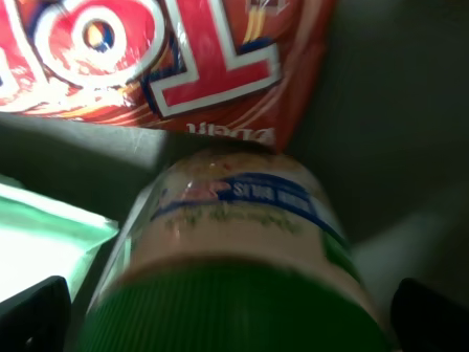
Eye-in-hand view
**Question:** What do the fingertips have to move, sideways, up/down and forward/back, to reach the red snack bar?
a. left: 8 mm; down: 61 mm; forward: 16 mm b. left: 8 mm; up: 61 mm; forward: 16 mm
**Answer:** b. left: 8 mm; up: 61 mm; forward: 16 mm

